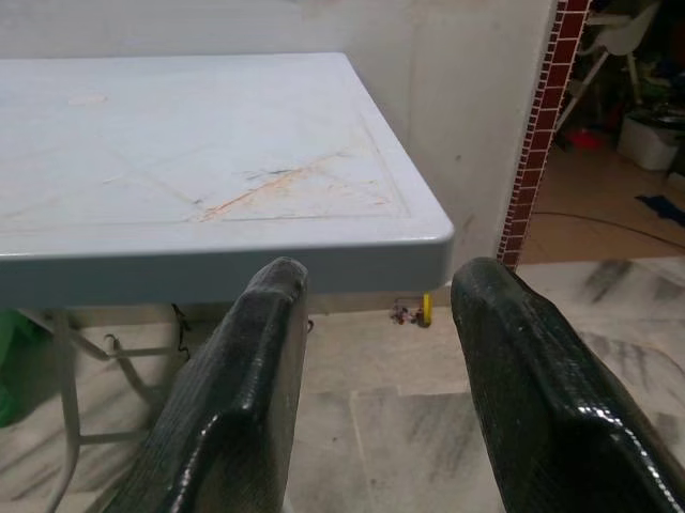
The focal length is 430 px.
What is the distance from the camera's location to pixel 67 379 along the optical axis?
0.777m

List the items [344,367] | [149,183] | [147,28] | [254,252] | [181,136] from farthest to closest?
[344,367]
[147,28]
[181,136]
[149,183]
[254,252]

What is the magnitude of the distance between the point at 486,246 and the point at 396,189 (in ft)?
3.272

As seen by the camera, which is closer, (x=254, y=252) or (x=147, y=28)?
(x=254, y=252)

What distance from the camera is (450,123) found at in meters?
1.032

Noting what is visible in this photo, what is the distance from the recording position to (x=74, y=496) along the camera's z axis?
0.859m

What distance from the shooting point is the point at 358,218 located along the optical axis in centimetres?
29.3

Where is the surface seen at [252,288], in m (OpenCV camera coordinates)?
(-0.017, 0.007, 0.081)

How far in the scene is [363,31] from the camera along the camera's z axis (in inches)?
35.79

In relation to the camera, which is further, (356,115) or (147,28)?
(147,28)

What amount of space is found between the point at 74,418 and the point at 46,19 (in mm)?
780

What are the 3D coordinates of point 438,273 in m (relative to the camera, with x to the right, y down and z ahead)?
(0.061, 0.015, 0.279)

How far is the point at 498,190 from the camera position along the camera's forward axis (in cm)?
115.3

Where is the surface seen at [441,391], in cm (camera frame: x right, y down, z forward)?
(24.2, 35.1, 106.5)

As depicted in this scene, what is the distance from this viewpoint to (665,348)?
1.206 m

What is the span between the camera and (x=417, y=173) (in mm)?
355

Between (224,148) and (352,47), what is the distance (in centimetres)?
62.8

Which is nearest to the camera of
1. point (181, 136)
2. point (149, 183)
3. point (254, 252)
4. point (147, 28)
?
point (254, 252)

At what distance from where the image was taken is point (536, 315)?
7.1cm

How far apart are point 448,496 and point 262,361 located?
0.963 meters

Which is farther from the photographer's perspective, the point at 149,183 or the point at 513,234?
the point at 513,234

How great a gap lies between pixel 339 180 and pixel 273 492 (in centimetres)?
29.6

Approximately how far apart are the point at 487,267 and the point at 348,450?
95.7cm
